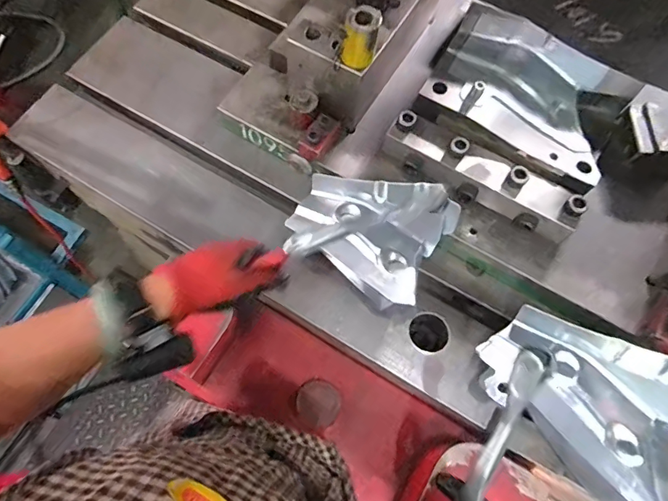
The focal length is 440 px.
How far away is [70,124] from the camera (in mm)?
655

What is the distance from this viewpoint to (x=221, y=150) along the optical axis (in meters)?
0.668

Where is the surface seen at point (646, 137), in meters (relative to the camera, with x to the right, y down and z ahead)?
(0.392, -0.143, 0.596)

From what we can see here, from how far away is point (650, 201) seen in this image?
0.642 metres

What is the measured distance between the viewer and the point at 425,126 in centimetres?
58.7

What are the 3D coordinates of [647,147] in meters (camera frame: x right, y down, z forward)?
(0.390, -0.128, 0.592)

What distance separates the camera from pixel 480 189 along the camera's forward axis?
576mm

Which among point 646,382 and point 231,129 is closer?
point 646,382

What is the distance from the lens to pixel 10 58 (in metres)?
1.625

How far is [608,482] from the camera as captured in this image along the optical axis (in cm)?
46.5

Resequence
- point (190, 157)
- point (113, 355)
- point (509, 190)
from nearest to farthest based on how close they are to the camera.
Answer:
point (113, 355) → point (509, 190) → point (190, 157)

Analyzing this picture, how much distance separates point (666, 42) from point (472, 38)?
25.9 cm

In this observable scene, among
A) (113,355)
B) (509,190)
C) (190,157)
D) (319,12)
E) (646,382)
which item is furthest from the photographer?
(319,12)

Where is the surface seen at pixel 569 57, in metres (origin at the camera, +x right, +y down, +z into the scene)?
(0.306, -0.253, 0.611)

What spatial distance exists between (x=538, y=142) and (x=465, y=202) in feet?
0.381

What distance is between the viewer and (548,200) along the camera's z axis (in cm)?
56.4

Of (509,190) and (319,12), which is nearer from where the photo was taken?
(509,190)

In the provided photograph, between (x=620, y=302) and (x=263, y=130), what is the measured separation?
51.1 centimetres

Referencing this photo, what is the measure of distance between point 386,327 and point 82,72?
1.927ft

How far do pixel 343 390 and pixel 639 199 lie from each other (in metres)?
0.480

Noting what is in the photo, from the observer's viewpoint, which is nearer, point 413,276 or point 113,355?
point 113,355

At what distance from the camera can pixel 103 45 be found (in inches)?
26.71

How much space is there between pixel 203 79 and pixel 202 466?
59.3 centimetres
